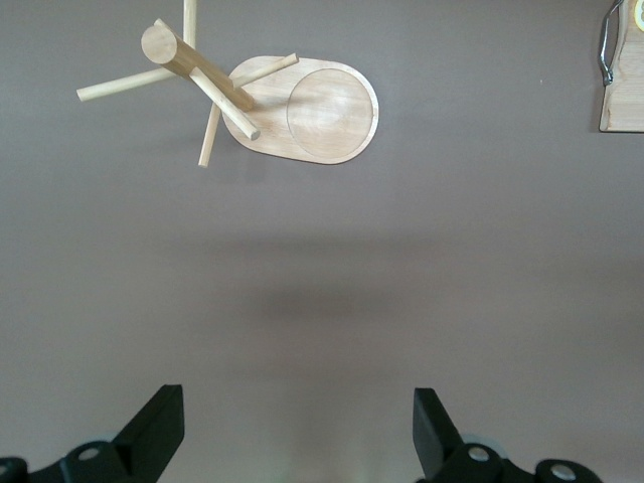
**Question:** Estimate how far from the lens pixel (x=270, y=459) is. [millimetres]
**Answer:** 674 mm.

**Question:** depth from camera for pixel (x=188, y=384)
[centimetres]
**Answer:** 64.1 cm.

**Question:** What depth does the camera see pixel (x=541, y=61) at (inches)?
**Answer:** 20.5 in.

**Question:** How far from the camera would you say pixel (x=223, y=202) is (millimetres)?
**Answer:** 571 mm.

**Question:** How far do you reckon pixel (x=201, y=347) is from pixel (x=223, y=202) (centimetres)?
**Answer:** 23.9 cm.

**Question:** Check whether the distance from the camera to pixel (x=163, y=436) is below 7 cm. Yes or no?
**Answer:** No.

